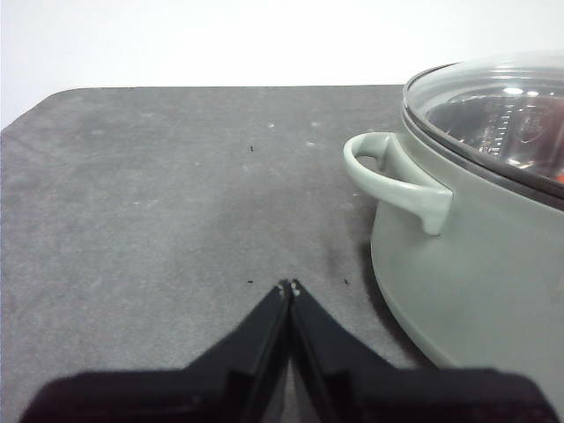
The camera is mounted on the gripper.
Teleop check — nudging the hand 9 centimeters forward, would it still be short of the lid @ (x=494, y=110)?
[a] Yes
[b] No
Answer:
[a] Yes
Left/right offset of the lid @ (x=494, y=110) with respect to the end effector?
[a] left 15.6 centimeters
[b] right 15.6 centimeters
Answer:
[b] right 15.6 centimeters
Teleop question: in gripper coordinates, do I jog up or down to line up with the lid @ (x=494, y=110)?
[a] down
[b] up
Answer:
[b] up
